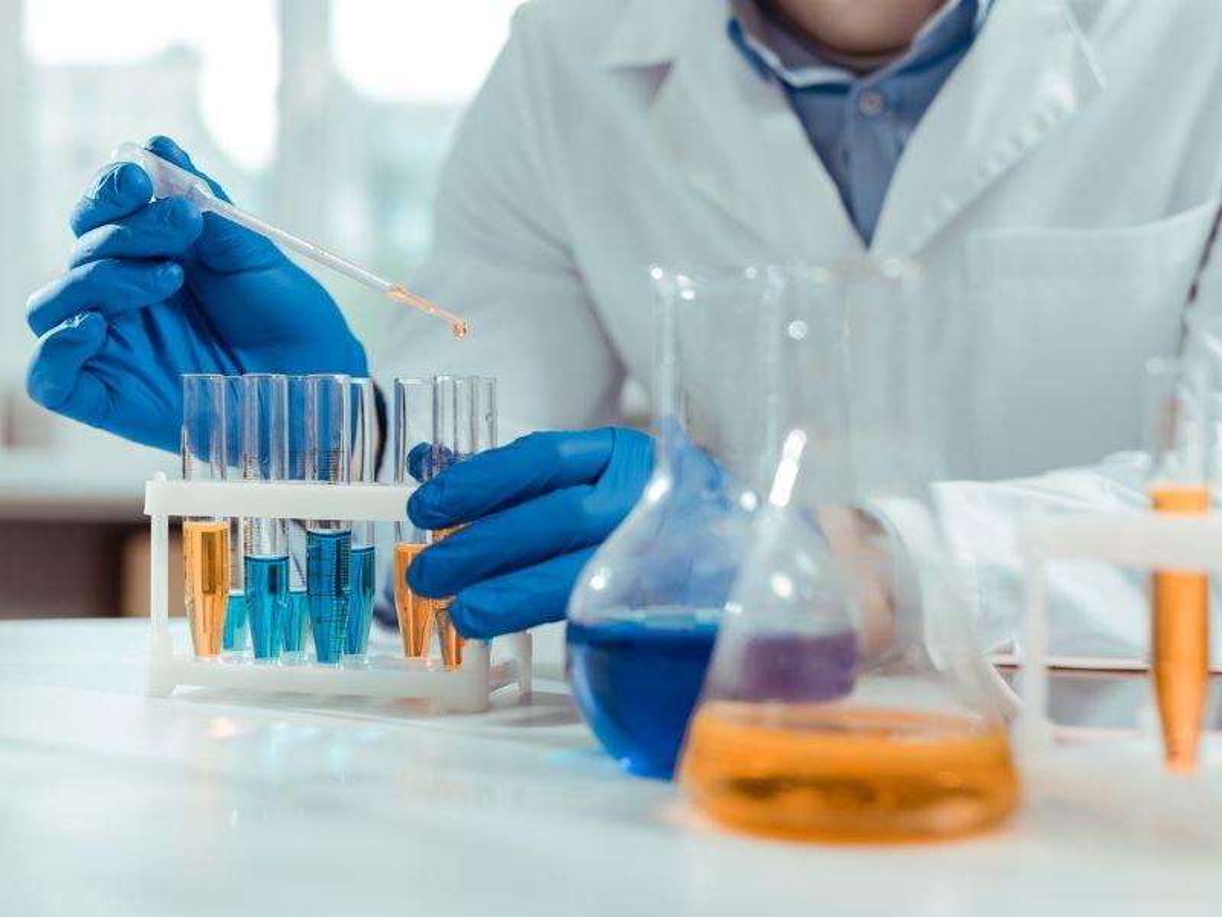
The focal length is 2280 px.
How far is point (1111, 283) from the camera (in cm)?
119.1
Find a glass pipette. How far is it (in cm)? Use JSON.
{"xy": [223, 208], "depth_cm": 86.6}
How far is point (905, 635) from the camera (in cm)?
57.5
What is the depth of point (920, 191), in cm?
116.7
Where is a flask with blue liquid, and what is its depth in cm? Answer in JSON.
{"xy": [682, 515], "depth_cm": 62.3}
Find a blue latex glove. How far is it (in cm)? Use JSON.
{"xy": [170, 309], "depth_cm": 96.6}
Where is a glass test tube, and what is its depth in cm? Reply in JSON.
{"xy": [1178, 586], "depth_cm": 57.3}
